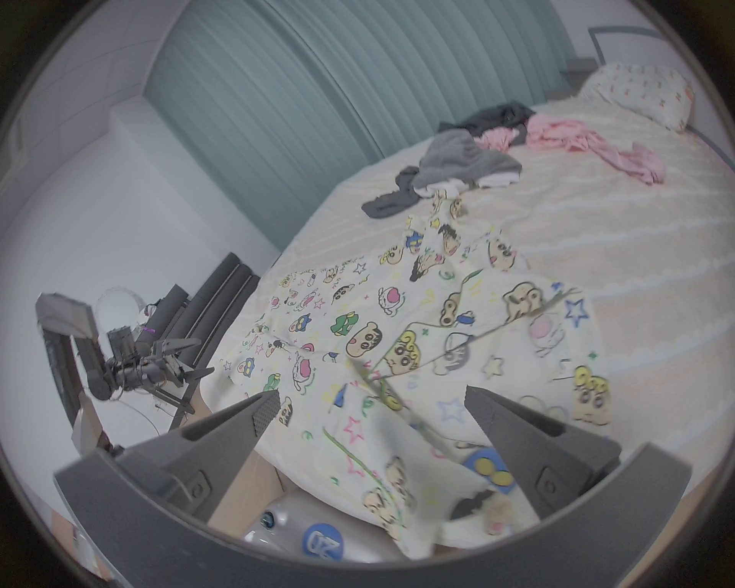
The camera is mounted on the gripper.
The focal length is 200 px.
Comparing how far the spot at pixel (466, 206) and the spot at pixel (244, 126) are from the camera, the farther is the spot at pixel (244, 126).
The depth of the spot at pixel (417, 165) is 63.9 cm.
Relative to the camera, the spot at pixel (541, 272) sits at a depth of 17.4 cm.
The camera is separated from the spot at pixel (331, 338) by 28.7 cm.
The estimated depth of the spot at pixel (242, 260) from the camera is 198.2 cm.
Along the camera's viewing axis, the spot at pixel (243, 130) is 125.0 cm out.
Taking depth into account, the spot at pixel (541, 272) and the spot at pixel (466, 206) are 20.9 cm apart.
